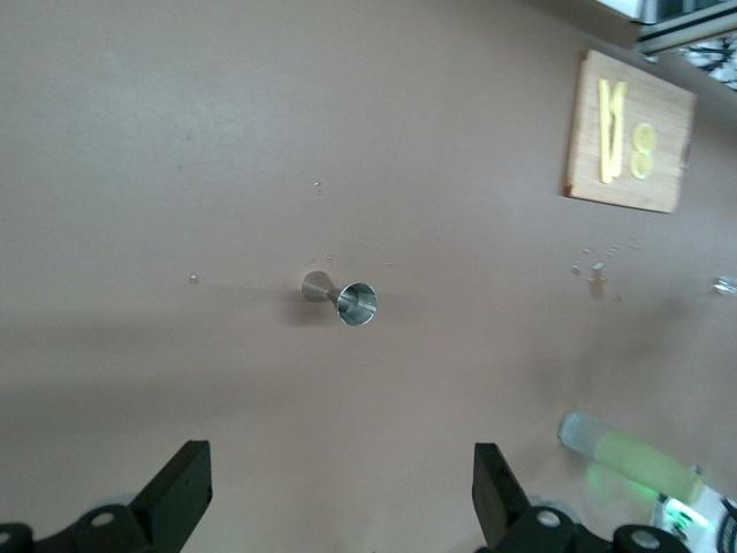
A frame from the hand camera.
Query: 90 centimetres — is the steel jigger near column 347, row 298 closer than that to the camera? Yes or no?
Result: yes
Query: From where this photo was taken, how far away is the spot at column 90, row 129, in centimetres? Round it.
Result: 43 centimetres
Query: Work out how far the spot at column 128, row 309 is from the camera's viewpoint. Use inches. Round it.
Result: 19 inches
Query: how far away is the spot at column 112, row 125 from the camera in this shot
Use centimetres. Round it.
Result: 44 centimetres
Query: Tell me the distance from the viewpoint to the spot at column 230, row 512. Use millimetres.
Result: 565 millimetres
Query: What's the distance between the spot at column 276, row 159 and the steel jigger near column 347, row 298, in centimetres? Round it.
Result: 19 centimetres
